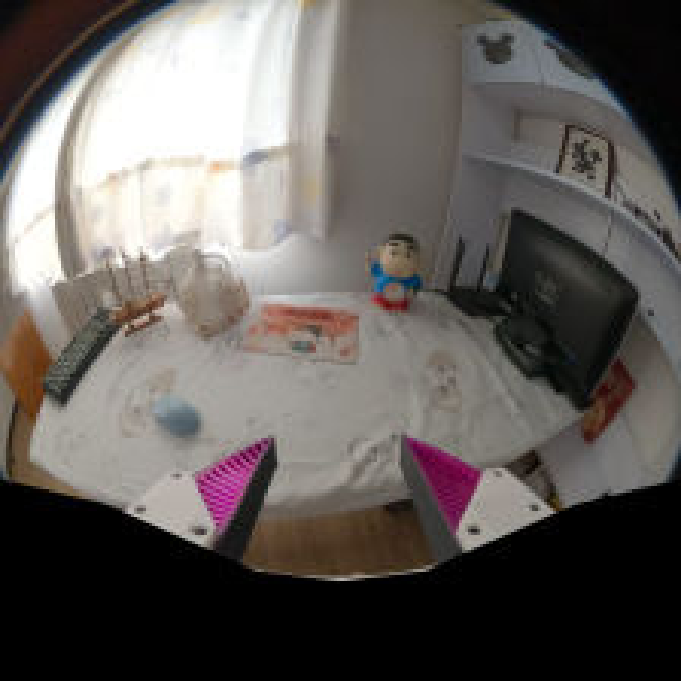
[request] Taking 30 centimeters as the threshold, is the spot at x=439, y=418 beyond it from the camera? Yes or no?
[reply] yes
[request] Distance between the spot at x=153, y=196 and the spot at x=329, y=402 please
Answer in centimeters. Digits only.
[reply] 81.6
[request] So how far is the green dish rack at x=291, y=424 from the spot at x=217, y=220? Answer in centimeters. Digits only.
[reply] no green dish rack in view
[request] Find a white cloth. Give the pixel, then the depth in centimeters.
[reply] x=320, y=411, 46.2 centimeters
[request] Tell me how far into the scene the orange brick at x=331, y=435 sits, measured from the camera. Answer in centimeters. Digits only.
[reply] not visible
